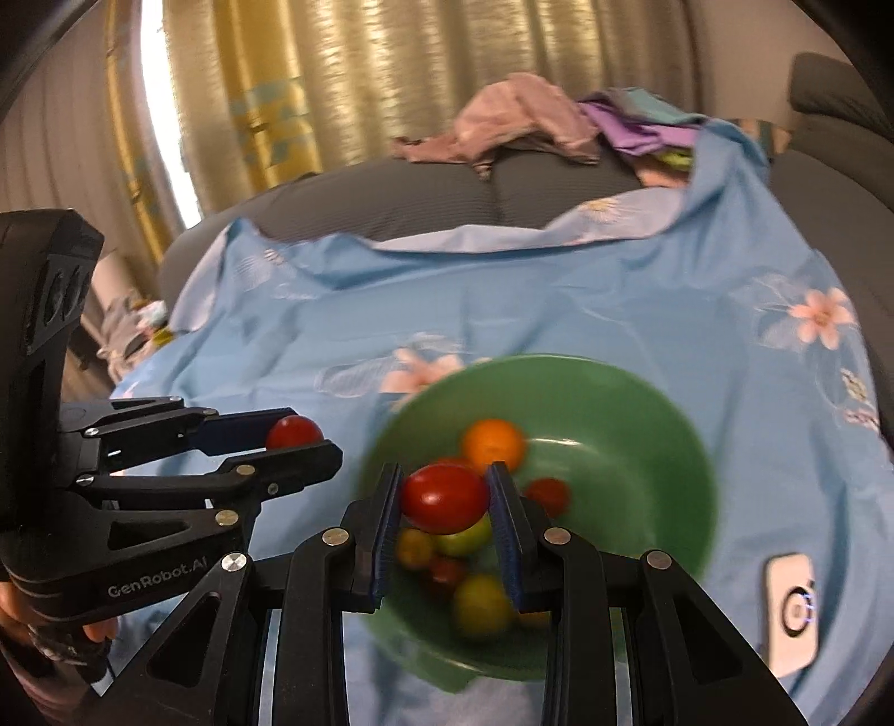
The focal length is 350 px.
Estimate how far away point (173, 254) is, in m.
0.561
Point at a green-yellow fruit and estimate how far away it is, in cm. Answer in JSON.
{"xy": [470, 540], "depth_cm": 20.0}
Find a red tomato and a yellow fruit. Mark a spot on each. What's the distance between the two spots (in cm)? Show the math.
Red tomato: pixel (445, 497), depth: about 10.6 cm
Yellow fruit: pixel (482, 609), depth: about 15.8 cm
Gap across the image: about 8.9 cm
Depth gap = 15.8 - 10.6 = 5.2 cm
Total distance = sqrt(gap across the image^2 + depth gap^2) = sqrt(8.9^2 + 5.2^2) = 10.3 cm
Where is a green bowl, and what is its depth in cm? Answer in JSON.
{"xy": [631, 459], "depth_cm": 21.7}
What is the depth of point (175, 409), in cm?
12.6
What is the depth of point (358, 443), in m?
0.306
